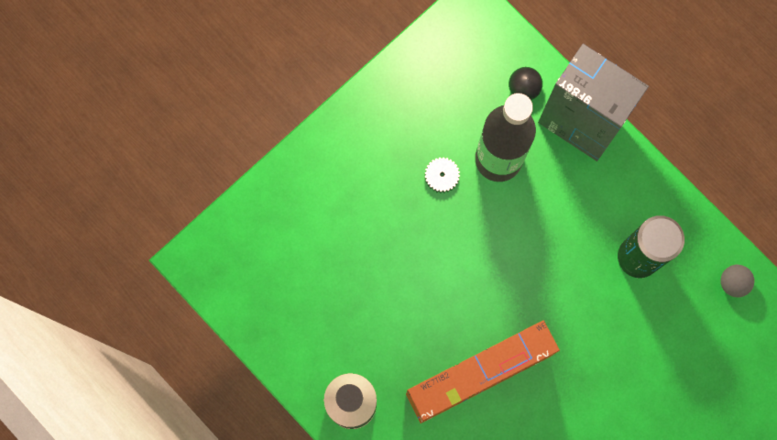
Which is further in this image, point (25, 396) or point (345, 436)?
point (345, 436)

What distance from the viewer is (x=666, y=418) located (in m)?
1.536

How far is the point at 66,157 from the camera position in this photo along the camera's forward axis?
221.4 centimetres

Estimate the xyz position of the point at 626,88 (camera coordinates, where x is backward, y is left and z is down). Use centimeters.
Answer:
(-144.1, -26.8, -14.8)

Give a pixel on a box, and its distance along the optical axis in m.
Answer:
(482,371), 1.454 m

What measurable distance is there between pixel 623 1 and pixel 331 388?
113.1 cm

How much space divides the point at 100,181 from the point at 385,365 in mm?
860

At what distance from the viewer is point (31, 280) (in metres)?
2.173

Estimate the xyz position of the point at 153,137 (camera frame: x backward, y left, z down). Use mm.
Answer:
(-2222, 409, -144)

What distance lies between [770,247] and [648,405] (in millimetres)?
759

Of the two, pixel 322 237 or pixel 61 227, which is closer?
pixel 322 237

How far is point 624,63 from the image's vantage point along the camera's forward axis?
2.253 m

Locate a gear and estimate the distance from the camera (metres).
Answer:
(439, 181), 1.576 metres

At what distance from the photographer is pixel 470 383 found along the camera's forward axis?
145.1 centimetres

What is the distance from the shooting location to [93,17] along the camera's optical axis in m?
2.263

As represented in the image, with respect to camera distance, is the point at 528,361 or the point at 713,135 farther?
the point at 713,135

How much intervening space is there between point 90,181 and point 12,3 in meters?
0.357

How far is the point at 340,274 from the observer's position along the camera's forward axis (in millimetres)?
1567

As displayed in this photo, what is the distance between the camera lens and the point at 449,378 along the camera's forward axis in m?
1.452
